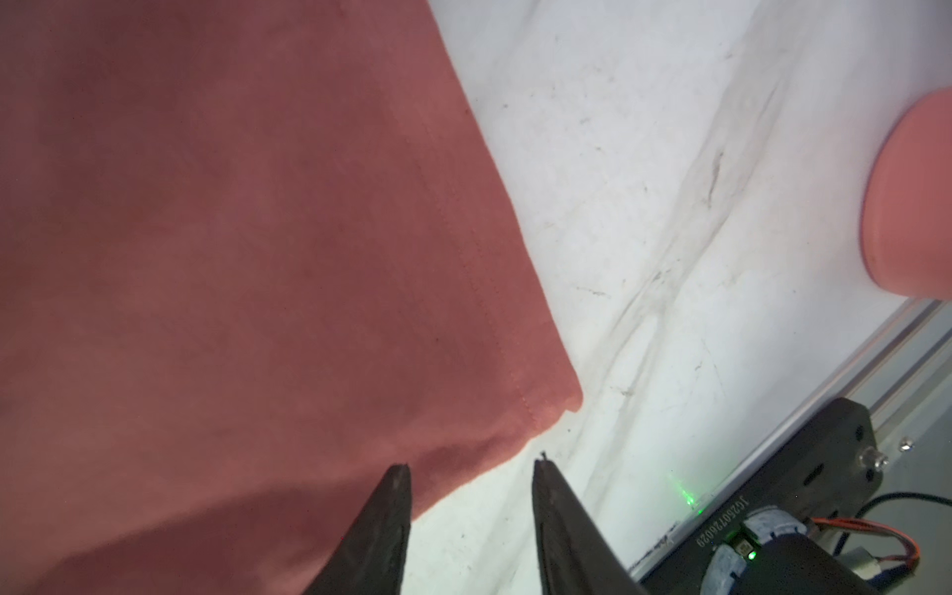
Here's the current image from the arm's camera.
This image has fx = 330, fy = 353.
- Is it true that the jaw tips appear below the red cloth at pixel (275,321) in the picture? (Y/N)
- Y
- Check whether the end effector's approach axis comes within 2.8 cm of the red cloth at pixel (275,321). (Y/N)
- N
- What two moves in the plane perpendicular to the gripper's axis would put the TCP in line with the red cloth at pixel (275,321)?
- left by 5.8 cm / up by 3.7 cm
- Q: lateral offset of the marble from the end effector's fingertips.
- right by 8.1 cm
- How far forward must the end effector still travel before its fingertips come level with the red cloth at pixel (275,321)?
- 2.2 cm
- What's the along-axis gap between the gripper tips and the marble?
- 7.8 cm
